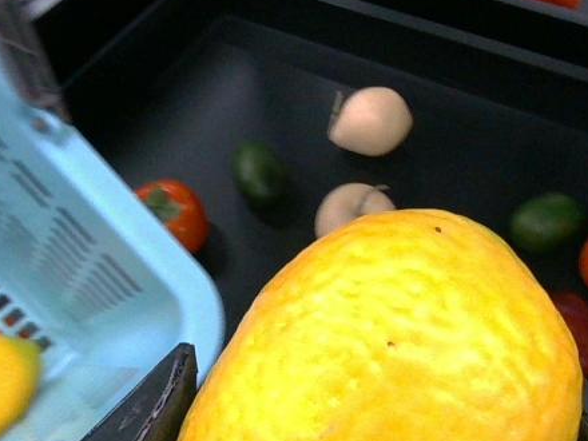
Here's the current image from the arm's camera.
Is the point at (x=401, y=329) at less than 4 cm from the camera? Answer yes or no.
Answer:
no
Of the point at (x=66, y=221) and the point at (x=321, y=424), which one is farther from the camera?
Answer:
point at (x=66, y=221)
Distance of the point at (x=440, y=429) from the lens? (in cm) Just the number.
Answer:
6.2
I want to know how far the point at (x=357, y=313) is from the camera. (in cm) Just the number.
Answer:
6.9
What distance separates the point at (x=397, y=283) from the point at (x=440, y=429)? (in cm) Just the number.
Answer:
1.9
